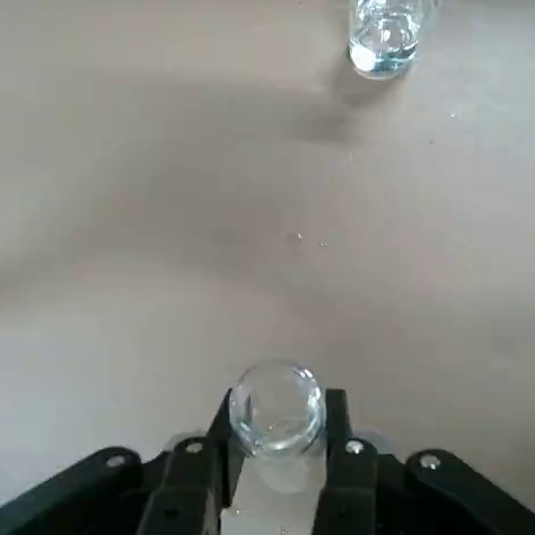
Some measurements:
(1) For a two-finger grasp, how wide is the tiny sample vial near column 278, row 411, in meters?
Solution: Around 0.029 meters across.
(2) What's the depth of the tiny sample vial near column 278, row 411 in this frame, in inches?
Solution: The depth is 5.1 inches.
